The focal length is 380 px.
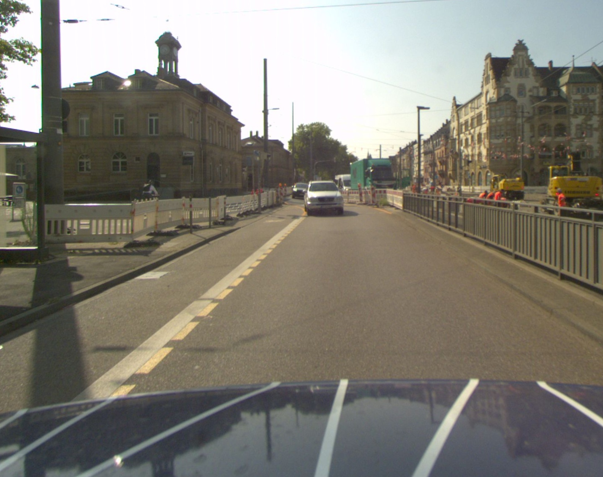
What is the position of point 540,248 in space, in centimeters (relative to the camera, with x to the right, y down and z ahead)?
(347, 15, 527)

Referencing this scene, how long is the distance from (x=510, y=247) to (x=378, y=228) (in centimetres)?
746

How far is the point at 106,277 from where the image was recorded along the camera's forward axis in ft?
25.2

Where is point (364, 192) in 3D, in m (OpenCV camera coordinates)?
(4.76, -3.39, 27.84)

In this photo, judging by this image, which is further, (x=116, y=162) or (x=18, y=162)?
(x=18, y=162)

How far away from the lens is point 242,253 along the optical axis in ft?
32.8

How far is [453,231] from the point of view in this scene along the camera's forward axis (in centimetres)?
986

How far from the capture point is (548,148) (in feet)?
193

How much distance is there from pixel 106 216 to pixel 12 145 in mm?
3109

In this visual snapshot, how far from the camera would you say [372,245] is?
1026 centimetres

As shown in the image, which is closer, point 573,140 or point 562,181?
point 562,181

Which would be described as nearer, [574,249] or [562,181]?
[574,249]

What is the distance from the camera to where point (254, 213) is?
21.3 meters

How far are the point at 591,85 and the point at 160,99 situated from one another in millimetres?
63721

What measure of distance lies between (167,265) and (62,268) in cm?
190

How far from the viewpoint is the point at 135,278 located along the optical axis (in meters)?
7.66

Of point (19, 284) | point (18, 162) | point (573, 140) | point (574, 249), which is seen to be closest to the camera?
point (574, 249)

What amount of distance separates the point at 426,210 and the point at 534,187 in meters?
50.9

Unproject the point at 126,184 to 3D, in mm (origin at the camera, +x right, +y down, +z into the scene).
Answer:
(-16292, -5272, 38151)

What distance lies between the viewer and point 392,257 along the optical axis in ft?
27.3

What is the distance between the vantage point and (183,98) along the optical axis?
121ft

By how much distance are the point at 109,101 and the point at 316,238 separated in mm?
34921

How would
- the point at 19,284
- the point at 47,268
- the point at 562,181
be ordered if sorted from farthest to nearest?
1. the point at 562,181
2. the point at 47,268
3. the point at 19,284
